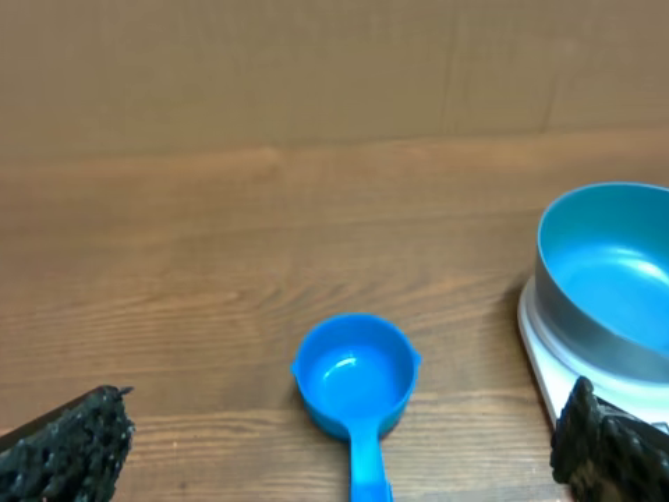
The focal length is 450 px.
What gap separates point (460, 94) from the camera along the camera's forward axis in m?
0.573

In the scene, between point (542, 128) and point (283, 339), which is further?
point (542, 128)

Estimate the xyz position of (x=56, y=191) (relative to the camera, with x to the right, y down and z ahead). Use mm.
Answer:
(-340, -72, 562)

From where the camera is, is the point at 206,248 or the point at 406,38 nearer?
the point at 206,248

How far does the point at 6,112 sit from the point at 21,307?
0.275 meters

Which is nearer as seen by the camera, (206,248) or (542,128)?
(206,248)

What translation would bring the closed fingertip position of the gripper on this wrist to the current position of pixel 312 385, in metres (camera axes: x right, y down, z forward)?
(-0.019, 0.069, 0.253)

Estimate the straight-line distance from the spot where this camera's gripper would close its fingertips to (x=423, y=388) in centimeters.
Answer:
28.2

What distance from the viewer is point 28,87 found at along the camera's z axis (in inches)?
21.26

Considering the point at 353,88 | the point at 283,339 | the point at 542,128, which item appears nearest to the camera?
the point at 283,339

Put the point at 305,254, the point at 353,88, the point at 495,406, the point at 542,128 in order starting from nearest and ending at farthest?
the point at 495,406 < the point at 305,254 < the point at 353,88 < the point at 542,128

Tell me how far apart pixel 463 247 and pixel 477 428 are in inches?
7.52

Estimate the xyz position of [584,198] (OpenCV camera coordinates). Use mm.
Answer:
(205, -43, 363)

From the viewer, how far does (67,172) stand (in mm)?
590

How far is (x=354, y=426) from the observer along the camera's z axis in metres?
0.293

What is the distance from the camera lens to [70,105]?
558mm

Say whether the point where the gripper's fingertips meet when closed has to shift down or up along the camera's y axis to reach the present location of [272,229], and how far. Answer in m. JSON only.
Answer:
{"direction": "up", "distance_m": 0.057}

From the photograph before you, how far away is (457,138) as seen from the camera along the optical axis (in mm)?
604

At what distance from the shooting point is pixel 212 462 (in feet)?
1.071

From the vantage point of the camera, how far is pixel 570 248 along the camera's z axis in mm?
380

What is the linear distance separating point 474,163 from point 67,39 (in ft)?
1.606

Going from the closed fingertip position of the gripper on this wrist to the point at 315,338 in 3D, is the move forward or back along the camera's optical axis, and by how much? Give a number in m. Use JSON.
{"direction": "forward", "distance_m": 0.250}

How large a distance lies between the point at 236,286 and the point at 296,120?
25.4cm

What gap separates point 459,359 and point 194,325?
0.768 ft

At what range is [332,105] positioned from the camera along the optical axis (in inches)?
22.64

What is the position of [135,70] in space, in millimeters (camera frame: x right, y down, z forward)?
(-231, -210, 532)

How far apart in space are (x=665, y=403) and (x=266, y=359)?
0.997ft
